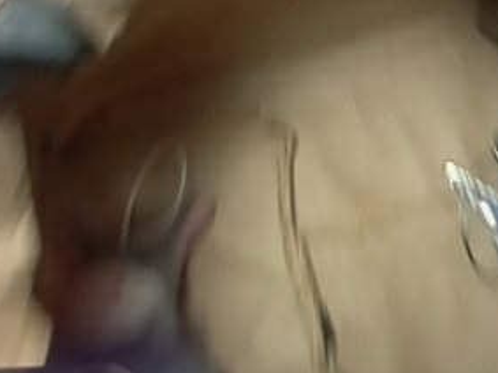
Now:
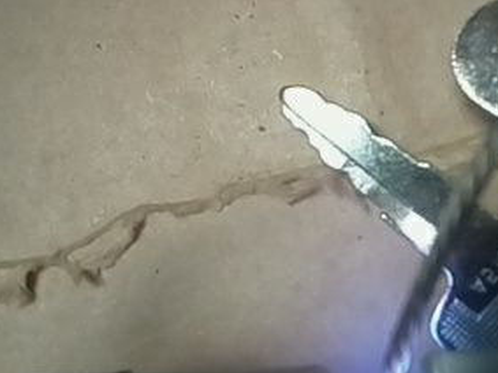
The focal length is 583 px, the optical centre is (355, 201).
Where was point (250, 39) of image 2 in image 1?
[432, 155]
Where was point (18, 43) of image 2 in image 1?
[353, 152]
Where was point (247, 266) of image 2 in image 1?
[433, 227]
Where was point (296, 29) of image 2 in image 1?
[447, 152]
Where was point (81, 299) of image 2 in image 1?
[378, 238]
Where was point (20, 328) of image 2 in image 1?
[356, 247]
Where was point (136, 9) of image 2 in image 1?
[394, 144]
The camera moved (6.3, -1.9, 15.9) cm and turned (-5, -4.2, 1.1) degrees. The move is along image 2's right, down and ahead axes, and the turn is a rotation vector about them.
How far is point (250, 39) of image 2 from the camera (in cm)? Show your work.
Match in image 1: (432, 155)
Lens distortion: small
Without the rotation = (432, 155) rotated by (5, 4.2, -1.1) degrees = (476, 100)
Shift in x = 476 - 250 = 226 px
Pixels from centre = 476 - 355 = 121 px
Depth = (focal length * move right - pixels from centre * move ahead) / shift = (583 * 6.3 - 121 * 15.9) / 226 = (3672.9 - 1923.9) / 226 = 1749 / 226 = 7.7 cm
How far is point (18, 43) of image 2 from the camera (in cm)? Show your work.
Match in image 1: (353, 152)
Lens distortion: too large to triangulate
Estimated depth: about 7.8 cm
